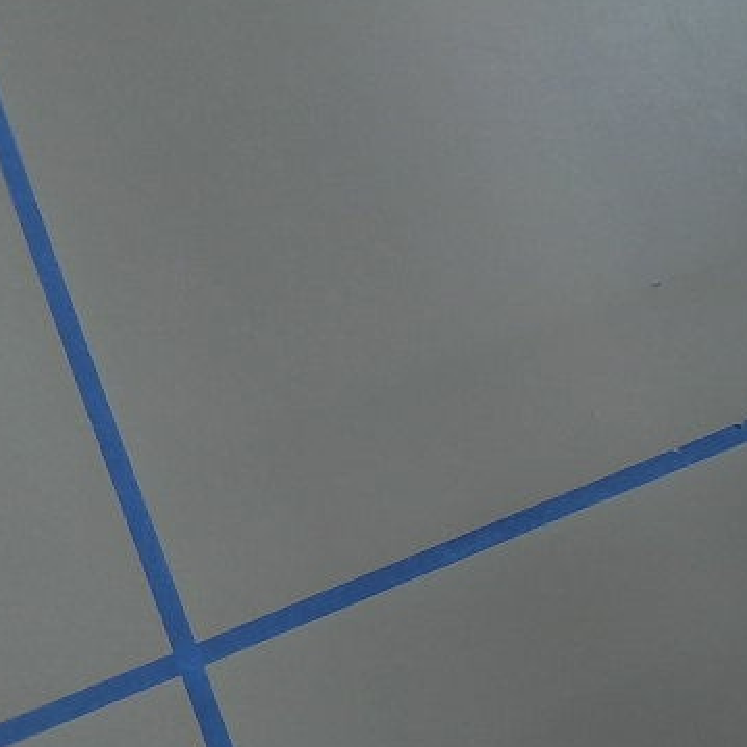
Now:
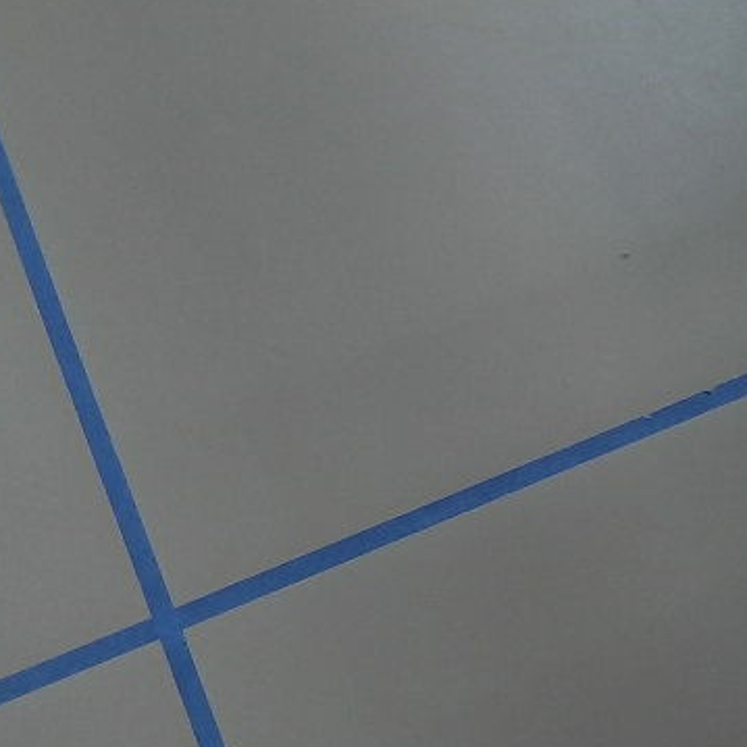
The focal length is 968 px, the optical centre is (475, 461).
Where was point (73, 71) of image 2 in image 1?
[95, 90]
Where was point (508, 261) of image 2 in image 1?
[537, 289]
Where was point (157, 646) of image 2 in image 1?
[178, 681]
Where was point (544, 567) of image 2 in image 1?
[571, 603]
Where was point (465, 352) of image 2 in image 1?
[492, 382]
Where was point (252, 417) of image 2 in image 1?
[276, 447]
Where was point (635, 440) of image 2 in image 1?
[665, 473]
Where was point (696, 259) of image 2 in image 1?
[727, 288]
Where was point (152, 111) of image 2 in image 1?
[176, 132]
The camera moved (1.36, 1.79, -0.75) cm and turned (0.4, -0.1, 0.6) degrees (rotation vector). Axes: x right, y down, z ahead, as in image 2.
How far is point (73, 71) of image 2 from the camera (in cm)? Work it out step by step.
Match in image 1: (95, 90)
Lens distortion: small
Corrected for the turn = (95, 90) rotated by (-0.4, 0.1, -0.6) degrees = (94, 102)
Parallax in y = 102 - 71 = 31 px
Pixels from centre = 102 - 461 = -359 px
Depth = (focal length * move down - pixels from centre * move ahead) / parallax = (968 * 1.79 - (-359) * (-0.75)) / 31 = (1732.72 - 269.25) / 31 = 1463.47 / 31 = 47.2 cm
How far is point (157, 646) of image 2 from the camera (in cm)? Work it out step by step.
Match in image 1: (178, 681)
Lens distortion: small
Corrected for the turn = (178, 681) rotated by (-0.4, 0.1, -0.6) degrees = (182, 691)
Parallax in y = 691 - 646 = 45 px
Pixels from centre = 691 - 461 = 230 px
Depth = (focal length * move down - pixels from centre * move ahead) / parallax = (968 * 1.79 - 230 * (-0.75)) / 45 = (1732.72 - (-172.5)) / 45 = 1905.22 / 45 = 42.3 cm
